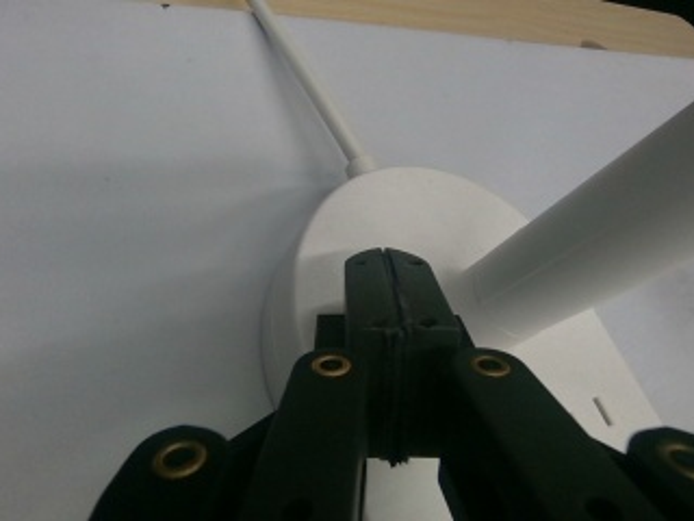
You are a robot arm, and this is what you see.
What's the 3D distance the post at 640,211 to the spot at 33,400? (in cm) Leave out the unit. Answer: 12.9
What's the depth of the post at 640,211 in this frame? (in cm) Leave out the unit. Answer: 7.7
Camera distance of the spot at 510,187? (in cm) Leave out the unit. Answer: 21.5
Which one is farther, camera-wise: the spot at 285,87 or the spot at 159,237? Answer: spot at 285,87
Which of these is closer to the viewer: the spot at 270,57 or the spot at 556,51? Answer: spot at 270,57
